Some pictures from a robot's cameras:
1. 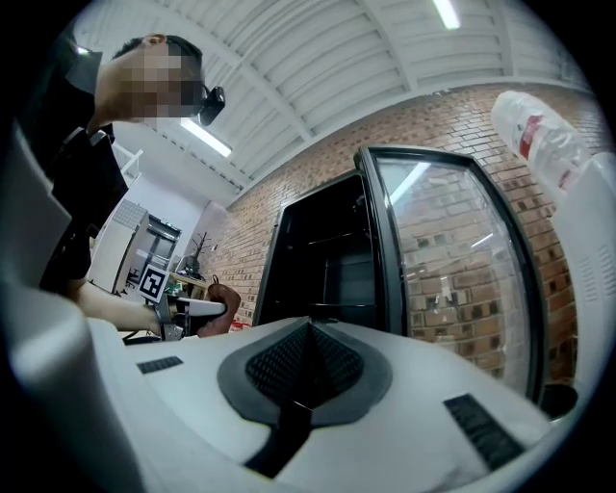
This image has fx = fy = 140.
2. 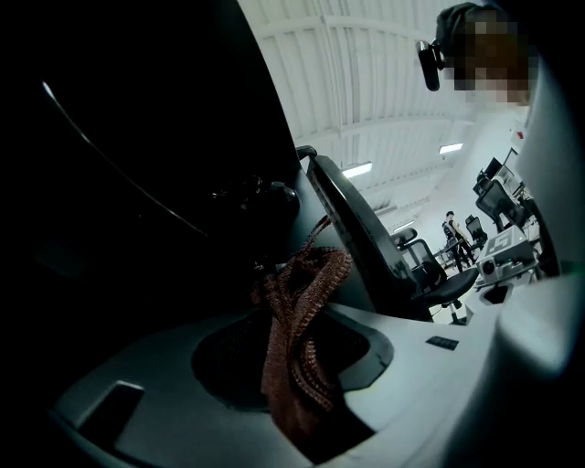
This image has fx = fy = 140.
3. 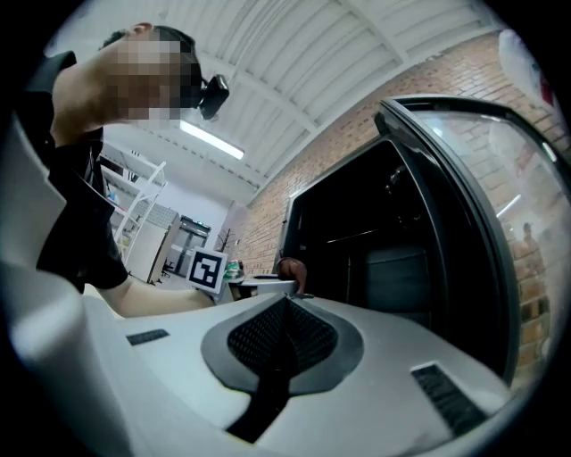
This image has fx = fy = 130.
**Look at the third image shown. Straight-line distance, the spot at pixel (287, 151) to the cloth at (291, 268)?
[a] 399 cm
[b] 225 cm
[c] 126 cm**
b

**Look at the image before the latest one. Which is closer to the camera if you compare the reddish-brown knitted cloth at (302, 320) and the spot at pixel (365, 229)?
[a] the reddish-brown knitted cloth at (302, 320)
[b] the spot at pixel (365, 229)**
a

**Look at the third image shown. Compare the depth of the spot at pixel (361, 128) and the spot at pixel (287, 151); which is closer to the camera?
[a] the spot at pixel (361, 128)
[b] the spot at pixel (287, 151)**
a

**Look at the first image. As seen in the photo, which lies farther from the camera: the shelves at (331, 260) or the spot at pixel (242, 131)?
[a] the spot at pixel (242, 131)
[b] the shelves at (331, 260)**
a

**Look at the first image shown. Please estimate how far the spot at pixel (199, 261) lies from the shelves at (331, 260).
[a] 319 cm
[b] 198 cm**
a

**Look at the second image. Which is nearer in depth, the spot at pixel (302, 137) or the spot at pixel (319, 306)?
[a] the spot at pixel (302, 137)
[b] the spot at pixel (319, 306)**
b

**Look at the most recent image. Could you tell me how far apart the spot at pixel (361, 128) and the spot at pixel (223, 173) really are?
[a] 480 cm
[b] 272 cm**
b

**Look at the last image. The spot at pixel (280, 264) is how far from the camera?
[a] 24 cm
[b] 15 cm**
a

